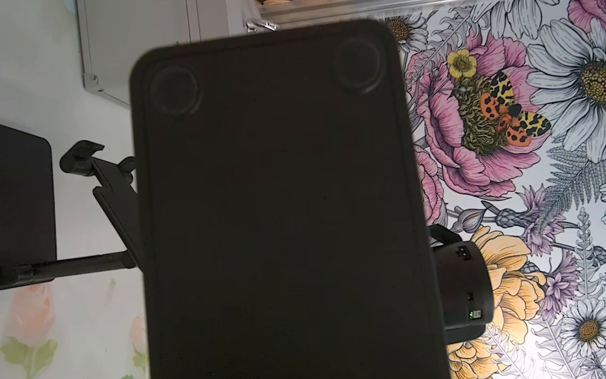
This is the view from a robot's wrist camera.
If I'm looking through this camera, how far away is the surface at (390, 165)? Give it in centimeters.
About 7.7 cm.
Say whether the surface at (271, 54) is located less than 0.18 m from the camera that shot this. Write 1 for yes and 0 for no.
1
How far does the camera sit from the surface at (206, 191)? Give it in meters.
About 0.077 m.
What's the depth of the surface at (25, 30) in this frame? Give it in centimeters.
About 32.8 cm.
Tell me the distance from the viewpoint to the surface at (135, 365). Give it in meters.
About 0.414 m.
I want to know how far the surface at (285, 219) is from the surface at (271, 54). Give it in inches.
About 1.3 in.
